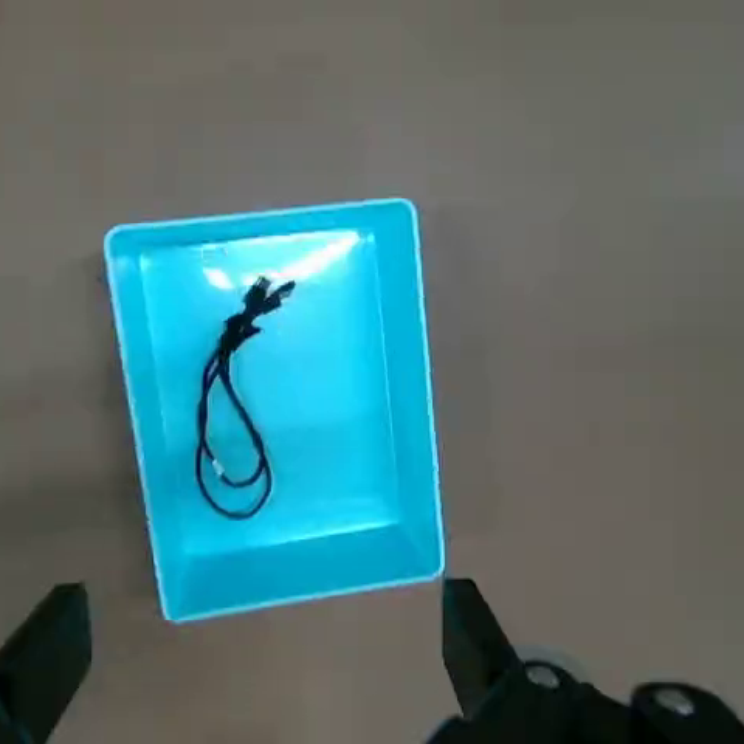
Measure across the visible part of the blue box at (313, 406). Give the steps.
Real size ≈ 24.5 cm
Edge pixels: (133, 425), (429, 395)
Apparent size = √((429 - 133)² + (425 - 395)²) = 298 px
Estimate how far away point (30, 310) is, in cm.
54.1
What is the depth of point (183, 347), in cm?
56.2
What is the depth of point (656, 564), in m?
0.66
